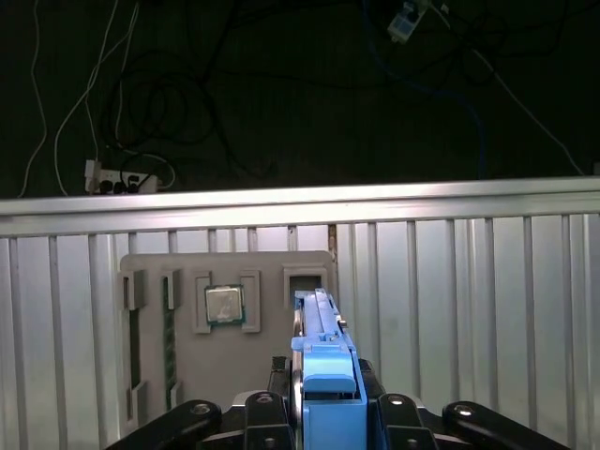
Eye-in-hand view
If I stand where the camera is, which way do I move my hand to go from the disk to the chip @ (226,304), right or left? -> Left
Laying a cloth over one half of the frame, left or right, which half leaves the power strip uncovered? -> Right
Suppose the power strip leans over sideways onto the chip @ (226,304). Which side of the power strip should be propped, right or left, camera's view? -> Right
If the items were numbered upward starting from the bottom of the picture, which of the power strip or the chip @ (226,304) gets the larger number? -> The power strip
